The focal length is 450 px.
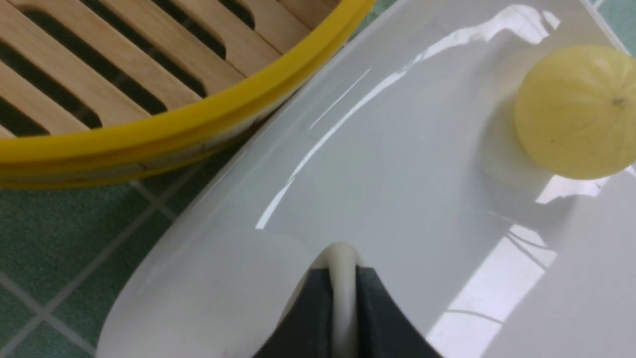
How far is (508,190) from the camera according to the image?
7.51 inches

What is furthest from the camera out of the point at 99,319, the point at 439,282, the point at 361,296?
the point at 439,282

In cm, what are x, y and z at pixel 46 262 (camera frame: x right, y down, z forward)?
(-8.8, 2.5, 14.4)

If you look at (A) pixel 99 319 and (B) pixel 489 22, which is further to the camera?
(B) pixel 489 22

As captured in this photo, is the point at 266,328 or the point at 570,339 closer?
the point at 266,328

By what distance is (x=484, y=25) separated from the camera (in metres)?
0.191

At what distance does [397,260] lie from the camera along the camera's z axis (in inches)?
6.83

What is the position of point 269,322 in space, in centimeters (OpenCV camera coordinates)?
(-1.8, 4.8, 15.6)

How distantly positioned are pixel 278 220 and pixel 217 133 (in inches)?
1.83

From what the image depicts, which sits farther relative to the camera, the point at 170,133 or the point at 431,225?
the point at 431,225

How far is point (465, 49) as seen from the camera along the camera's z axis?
0.617ft

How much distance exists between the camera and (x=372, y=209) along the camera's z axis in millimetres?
172

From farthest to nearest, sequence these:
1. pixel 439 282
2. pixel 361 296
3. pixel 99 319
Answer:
pixel 439 282, pixel 99 319, pixel 361 296

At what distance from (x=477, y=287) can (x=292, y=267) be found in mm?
78

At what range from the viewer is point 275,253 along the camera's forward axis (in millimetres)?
158

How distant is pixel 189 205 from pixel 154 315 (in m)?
0.038

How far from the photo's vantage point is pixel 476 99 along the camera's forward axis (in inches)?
7.48

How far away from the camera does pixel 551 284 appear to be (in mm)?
194

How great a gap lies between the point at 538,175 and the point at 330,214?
0.097m

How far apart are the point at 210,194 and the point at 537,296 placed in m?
0.141

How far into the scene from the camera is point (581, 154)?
0.167 m

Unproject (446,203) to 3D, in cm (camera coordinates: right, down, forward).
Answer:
(5.1, 0.7, 18.2)

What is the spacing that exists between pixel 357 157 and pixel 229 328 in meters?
0.076
